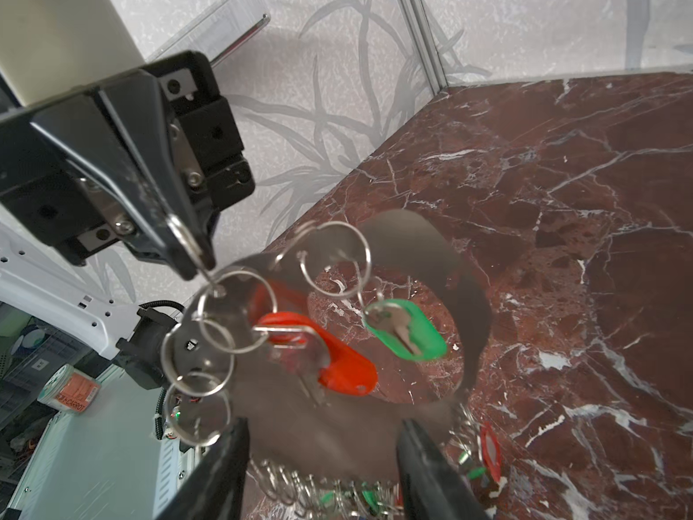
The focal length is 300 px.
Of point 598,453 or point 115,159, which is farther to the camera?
point 598,453

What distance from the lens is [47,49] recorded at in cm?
11.1

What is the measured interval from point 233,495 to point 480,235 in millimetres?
381

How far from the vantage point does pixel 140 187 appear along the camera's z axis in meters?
0.088

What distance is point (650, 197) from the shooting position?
31.8 centimetres

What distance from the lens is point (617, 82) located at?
444 millimetres

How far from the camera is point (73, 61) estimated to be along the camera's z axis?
0.117 meters

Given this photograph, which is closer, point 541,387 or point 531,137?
point 541,387

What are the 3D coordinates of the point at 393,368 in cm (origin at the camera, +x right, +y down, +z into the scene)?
(4.9, 11.1, 33.4)

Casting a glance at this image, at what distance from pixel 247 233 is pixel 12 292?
18.40 inches

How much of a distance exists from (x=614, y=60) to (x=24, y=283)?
2.771 feet

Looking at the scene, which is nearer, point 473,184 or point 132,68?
point 132,68

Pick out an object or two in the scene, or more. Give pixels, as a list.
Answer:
- red-orange tagged key [327, 356]
- green tagged key [404, 330]
- grey plate [456, 277]

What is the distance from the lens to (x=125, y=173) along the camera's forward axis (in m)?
0.090

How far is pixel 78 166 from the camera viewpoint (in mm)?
93

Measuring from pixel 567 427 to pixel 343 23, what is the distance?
75.1 cm

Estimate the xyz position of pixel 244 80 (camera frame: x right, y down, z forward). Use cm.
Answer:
(-21.8, -35.8, 61.9)

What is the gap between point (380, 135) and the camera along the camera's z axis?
796 mm
